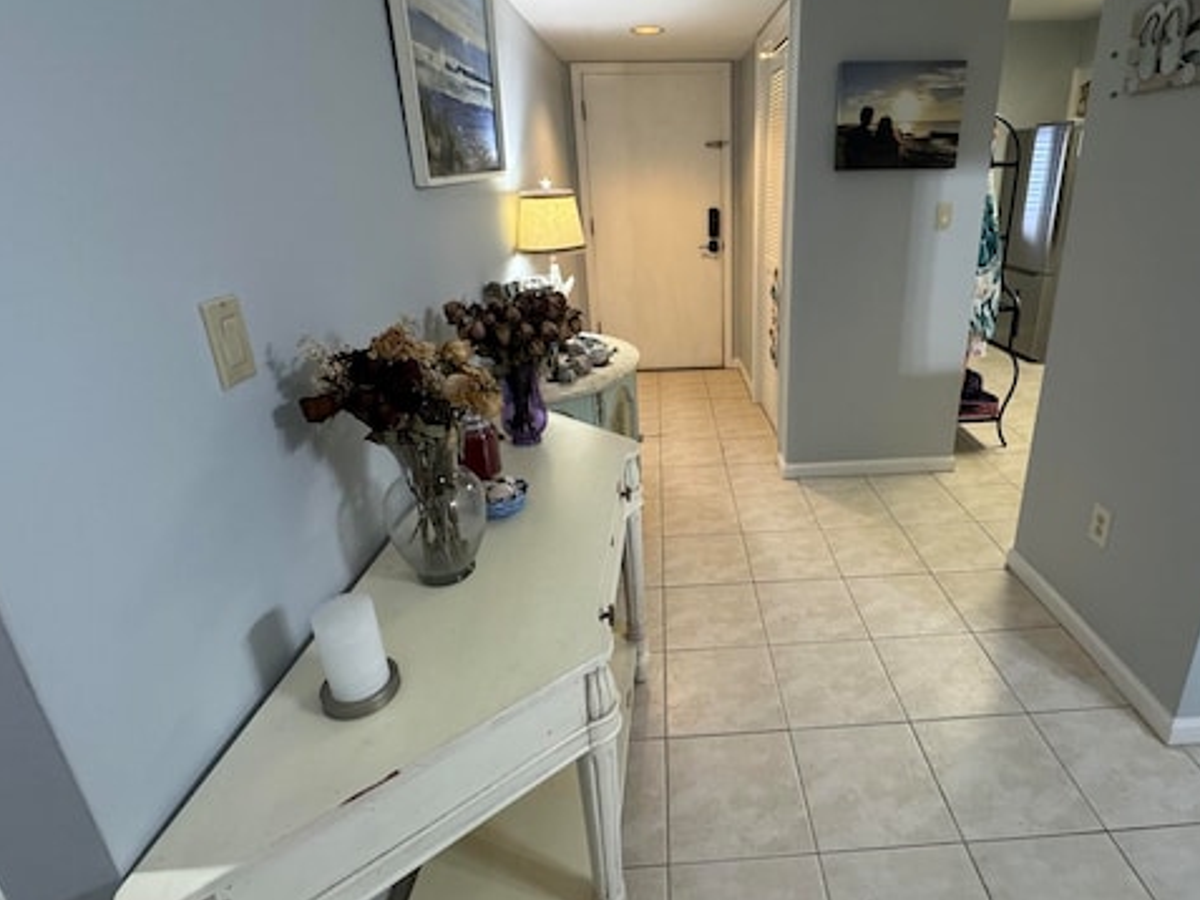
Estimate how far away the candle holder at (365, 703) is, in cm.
85.5
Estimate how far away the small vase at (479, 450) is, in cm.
140.6
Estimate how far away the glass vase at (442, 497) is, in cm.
110.4
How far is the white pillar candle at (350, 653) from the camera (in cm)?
84.8
